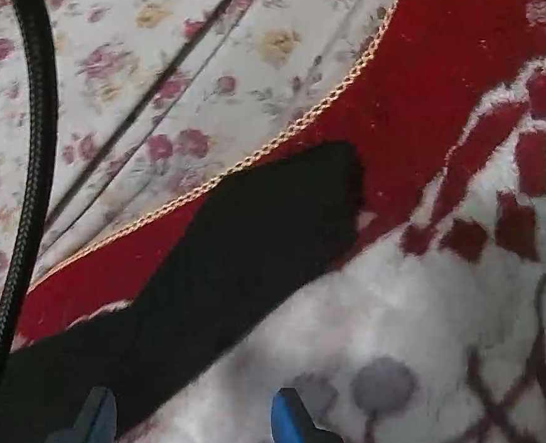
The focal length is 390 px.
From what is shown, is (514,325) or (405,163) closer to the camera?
(514,325)

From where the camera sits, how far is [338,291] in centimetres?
18.3

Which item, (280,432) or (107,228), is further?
(107,228)

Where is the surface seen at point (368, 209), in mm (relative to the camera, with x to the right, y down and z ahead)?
(54, -8, 216)

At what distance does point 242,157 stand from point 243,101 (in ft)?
0.146

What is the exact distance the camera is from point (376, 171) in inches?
8.98

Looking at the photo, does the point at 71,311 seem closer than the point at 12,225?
Yes

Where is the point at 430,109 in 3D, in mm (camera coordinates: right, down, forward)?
(91, -66, 202)

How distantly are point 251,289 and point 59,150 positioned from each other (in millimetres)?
220

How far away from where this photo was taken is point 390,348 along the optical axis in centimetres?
15.1

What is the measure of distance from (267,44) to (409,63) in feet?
0.327

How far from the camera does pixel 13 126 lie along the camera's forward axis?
0.299m

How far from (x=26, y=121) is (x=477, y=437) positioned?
0.389 metres

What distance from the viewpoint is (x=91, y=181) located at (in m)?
0.301

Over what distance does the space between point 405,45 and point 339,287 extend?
154 millimetres

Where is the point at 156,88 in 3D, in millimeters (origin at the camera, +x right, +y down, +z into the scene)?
(-81, -103, 272)

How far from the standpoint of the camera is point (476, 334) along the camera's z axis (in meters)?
0.140

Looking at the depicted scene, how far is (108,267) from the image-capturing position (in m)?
0.296

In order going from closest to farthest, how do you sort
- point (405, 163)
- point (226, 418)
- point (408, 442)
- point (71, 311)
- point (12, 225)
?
point (408, 442) → point (226, 418) → point (405, 163) → point (71, 311) → point (12, 225)

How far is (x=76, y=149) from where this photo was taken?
291 millimetres

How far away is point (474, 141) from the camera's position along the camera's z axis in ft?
0.572

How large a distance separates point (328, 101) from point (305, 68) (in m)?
0.028

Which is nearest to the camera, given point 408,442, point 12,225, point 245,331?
point 408,442
